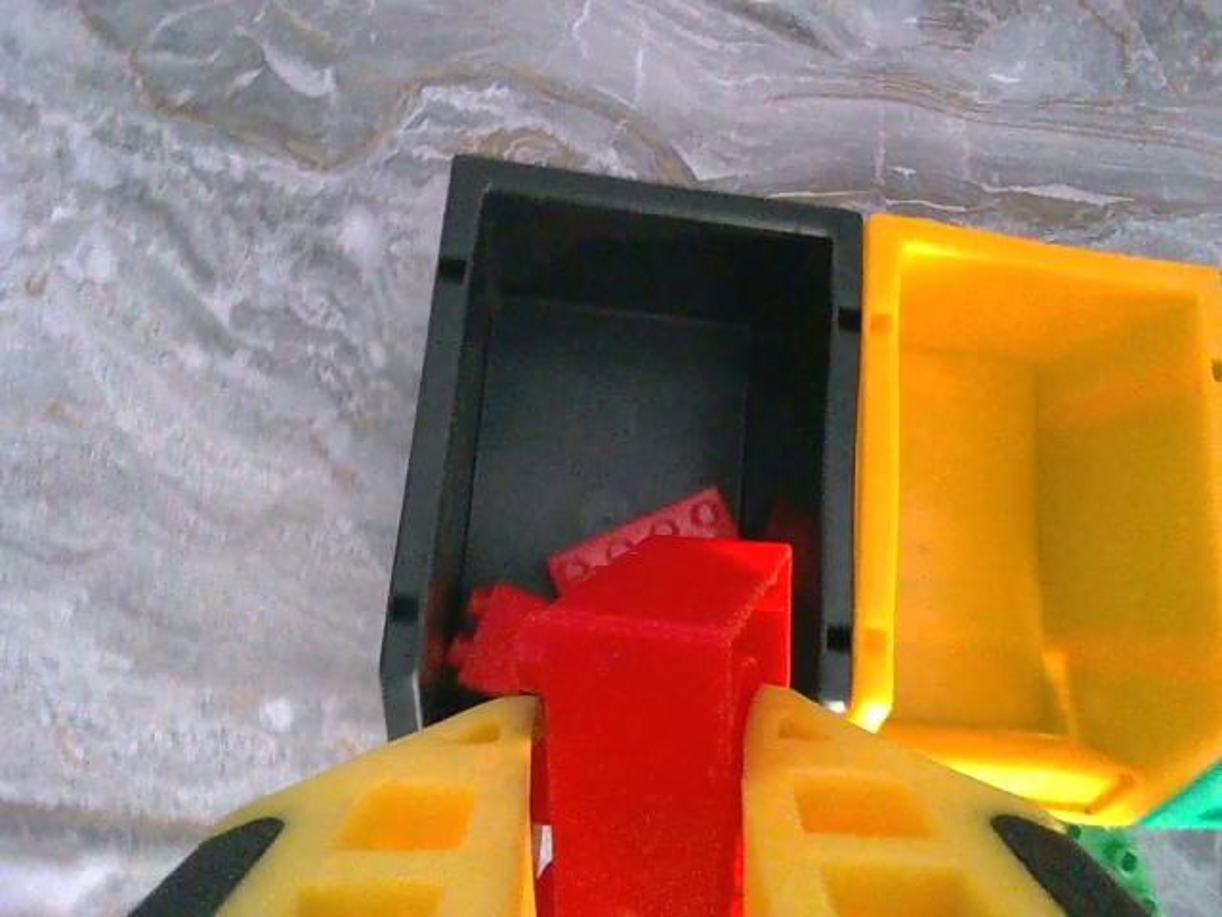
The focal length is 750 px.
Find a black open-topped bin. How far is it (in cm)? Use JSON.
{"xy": [642, 344], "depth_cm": 28.3}
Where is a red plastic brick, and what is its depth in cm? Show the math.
Pixel: (697, 516)
Endpoints: (551, 567), (727, 511)
Apparent size = sqrt((727 - 551)**2 + (567 - 511)**2) = 185 px
True size ~ 6.3 cm
Distance = focal length * true size / apparent size = 750 * 6.3 / 185 = 25.5 cm
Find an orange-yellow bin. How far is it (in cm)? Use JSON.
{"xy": [1037, 631], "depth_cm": 28.4}
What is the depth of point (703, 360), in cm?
28.5
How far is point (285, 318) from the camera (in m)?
0.27
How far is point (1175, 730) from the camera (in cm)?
22.6
